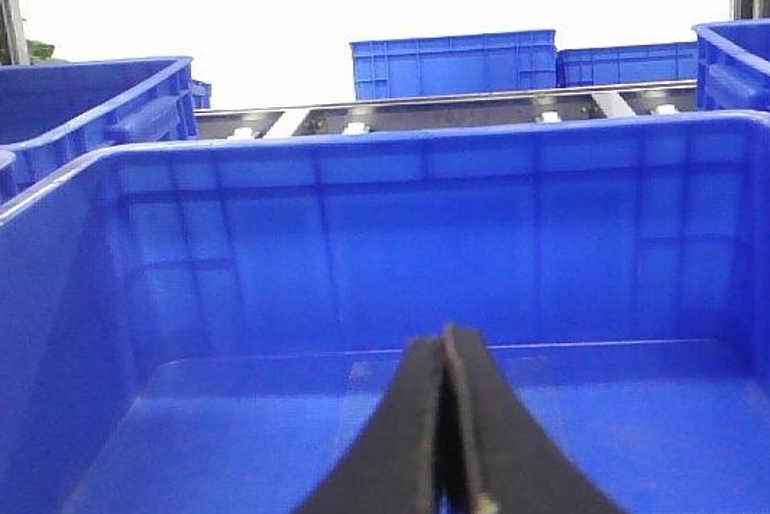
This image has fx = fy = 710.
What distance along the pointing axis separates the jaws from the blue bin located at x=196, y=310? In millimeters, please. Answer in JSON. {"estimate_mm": 335}
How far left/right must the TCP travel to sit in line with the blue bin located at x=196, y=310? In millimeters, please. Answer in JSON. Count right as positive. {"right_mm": -168}
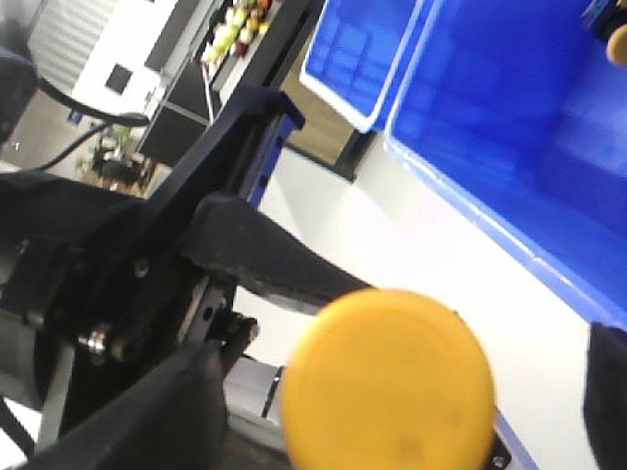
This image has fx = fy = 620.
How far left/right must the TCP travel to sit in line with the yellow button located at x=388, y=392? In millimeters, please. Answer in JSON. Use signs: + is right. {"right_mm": -3}
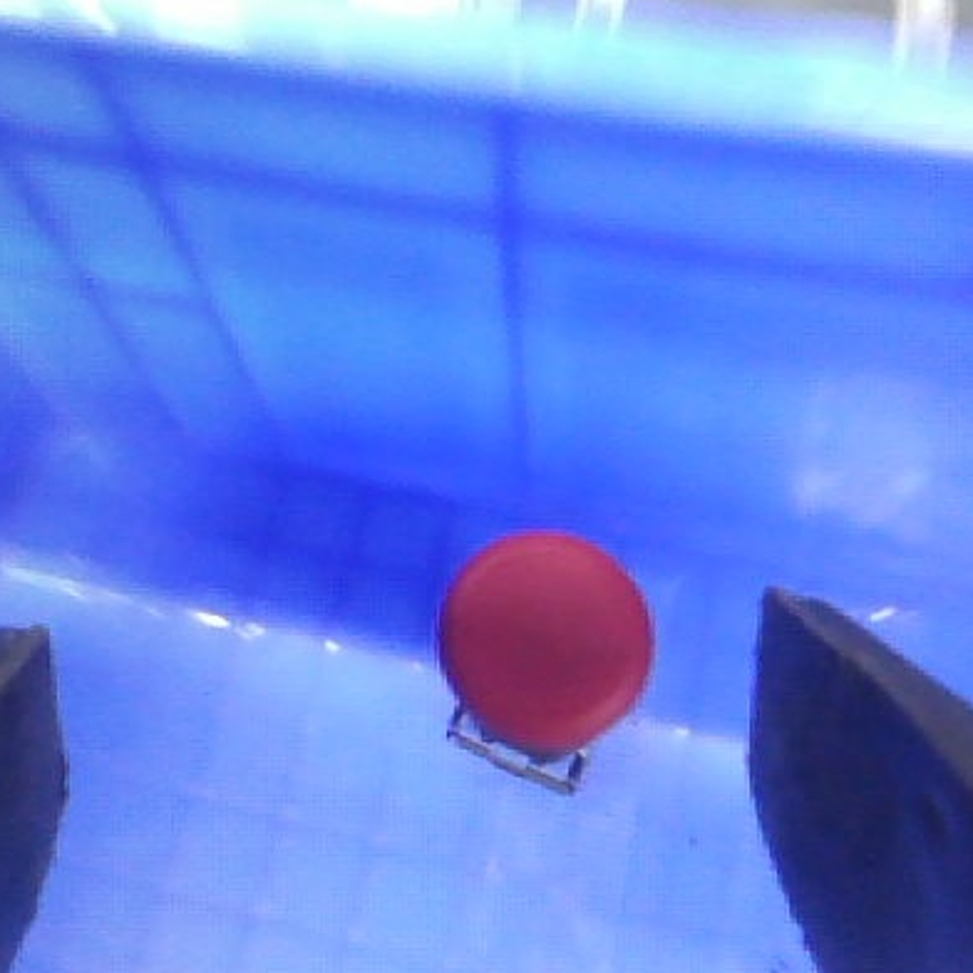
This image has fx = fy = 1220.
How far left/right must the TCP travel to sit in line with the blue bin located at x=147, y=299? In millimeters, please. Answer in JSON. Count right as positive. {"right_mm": -54}
